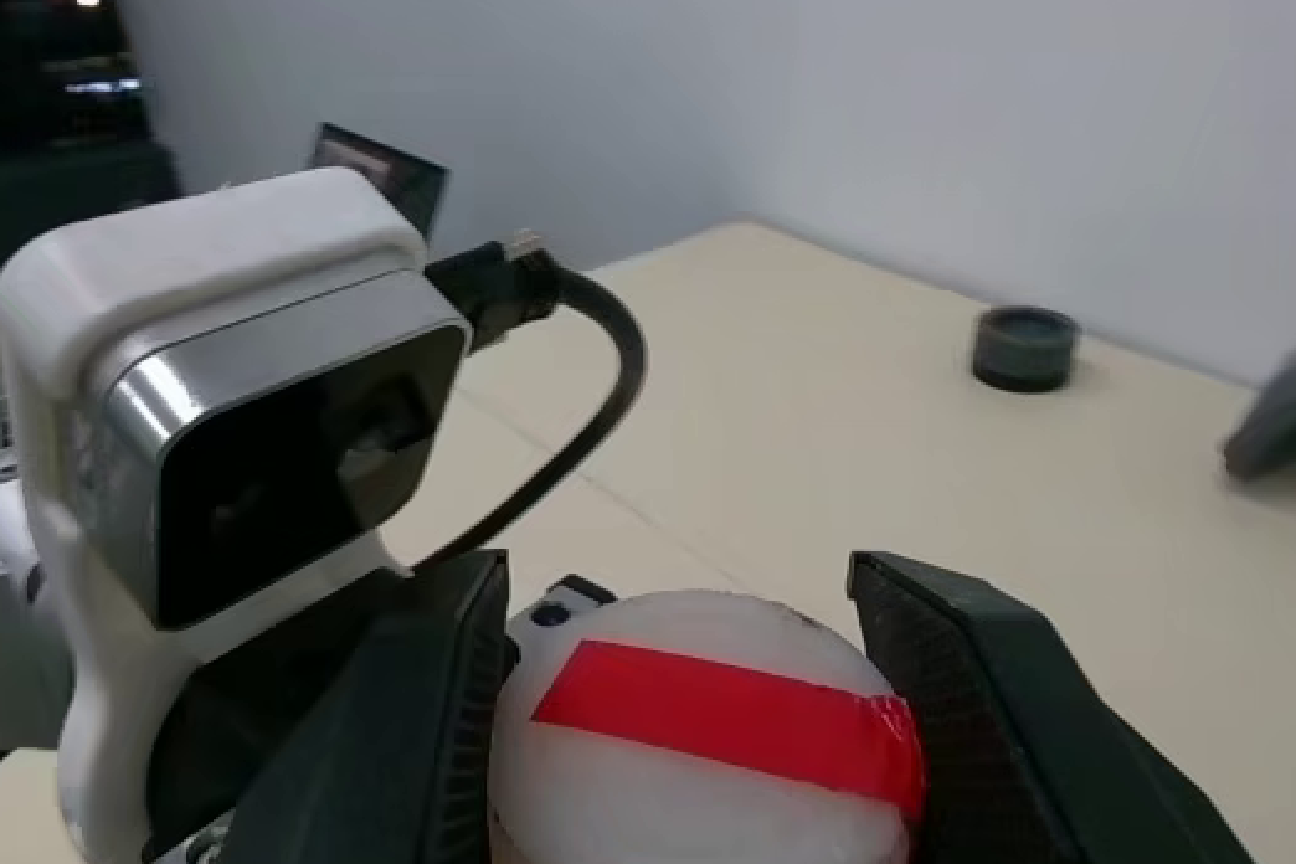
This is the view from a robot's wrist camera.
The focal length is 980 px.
- What depth would a depth sensor at the camera report for the red label strip at x=783, y=726?
(1) 12.4 centimeters (2) 8.2 centimeters
- 2
- From the image, estimate how long the red label strip at x=783, y=726 really is.
(1) 3.2 centimeters (2) 1.5 centimeters
- 1
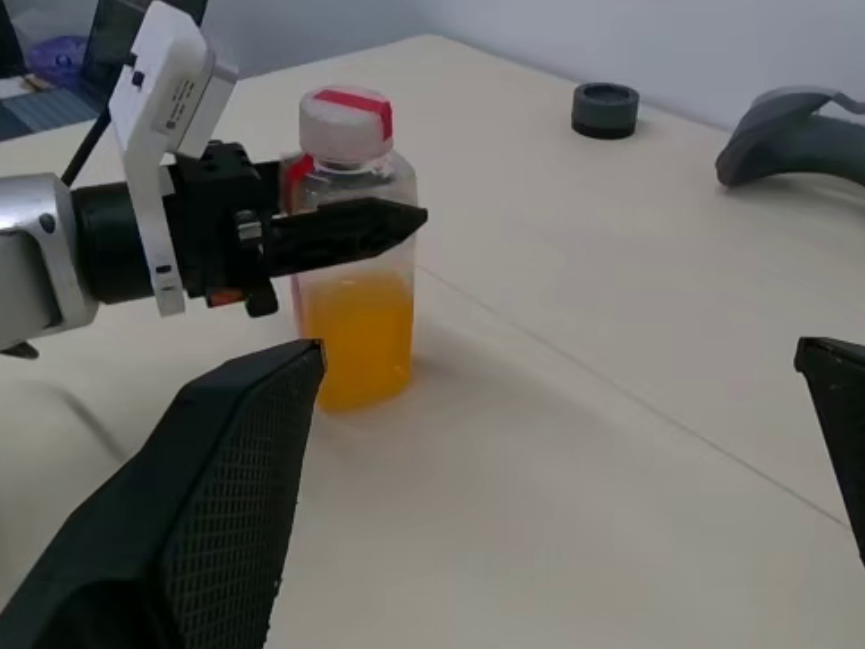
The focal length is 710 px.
- What depth would a depth sensor at the camera report for the bottle at x=353, y=307?
(1) 21.1 centimeters (2) 34.9 centimeters (3) 57.7 centimeters
- 2
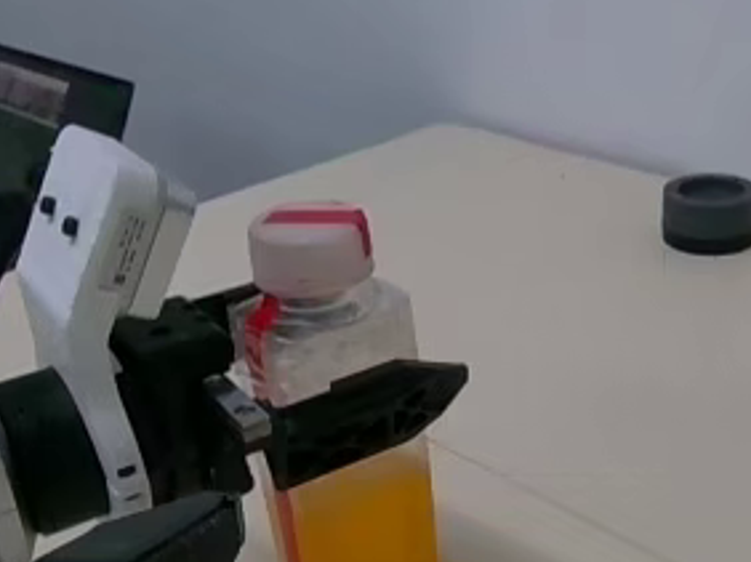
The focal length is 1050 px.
- What depth would a depth sensor at the camera report for the white cap at x=307, y=246?
(1) 17.3 centimeters (2) 32.4 centimeters
- 2
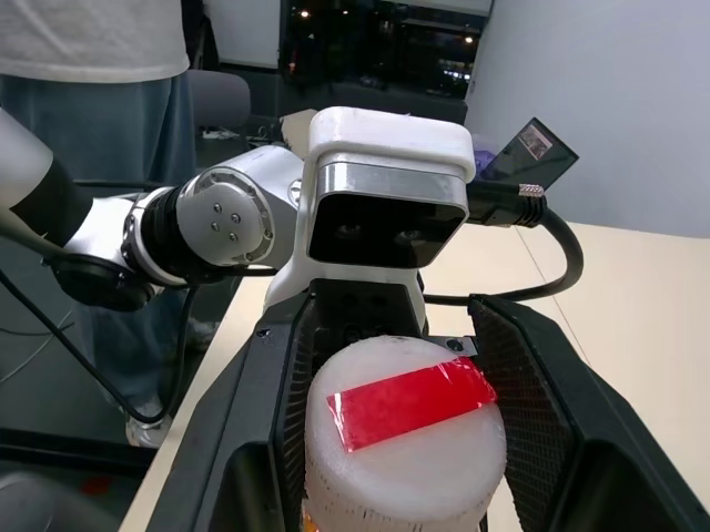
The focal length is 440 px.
- What depth would a depth sensor at the camera report for the red label strip at x=373, y=412?
(1) 4.6 centimeters (2) 7.9 centimeters
- 2
